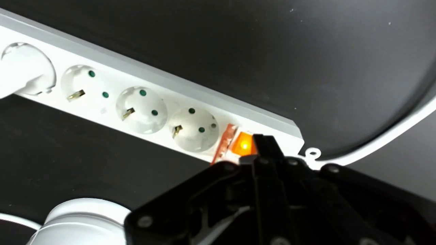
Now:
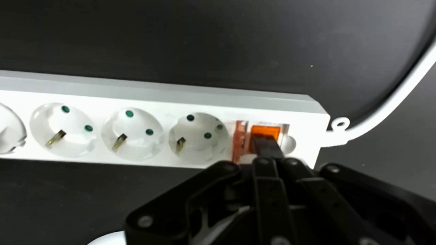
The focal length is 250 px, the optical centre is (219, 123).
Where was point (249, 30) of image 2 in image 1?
[253, 66]
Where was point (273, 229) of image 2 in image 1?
on the gripper
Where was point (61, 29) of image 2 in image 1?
[104, 21]
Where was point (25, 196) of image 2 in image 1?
[26, 144]
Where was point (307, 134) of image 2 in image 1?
hidden
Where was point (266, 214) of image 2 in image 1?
on the gripper
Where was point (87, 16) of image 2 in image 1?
[128, 17]
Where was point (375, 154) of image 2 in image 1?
hidden
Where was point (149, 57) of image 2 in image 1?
[167, 63]
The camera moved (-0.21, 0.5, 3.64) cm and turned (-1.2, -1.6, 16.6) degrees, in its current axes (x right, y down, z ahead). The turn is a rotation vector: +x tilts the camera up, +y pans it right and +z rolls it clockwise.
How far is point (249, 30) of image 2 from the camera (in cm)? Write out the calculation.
Match in image 1: (253, 66)
Lens distortion: small
Corrected for the turn = (253, 66) rotated by (1.2, 1.6, -16.6) degrees = (242, 52)
Disparity in y = 52 - 30 = 22 px
Pixels from centre = 52 - 123 = -71 px
Depth = (focal length × move down - pixels from centre × move ahead) / disparity = (250 × 0.5 - (-71) × 3.64) / 22 = (125 - (-258.44)) / 22 = 383.44 / 22 = 17.4 cm
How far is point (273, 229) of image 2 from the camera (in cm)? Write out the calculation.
Match in image 1: it moves with the camera, so can't triangulate
Depth ≈ 7.4 cm
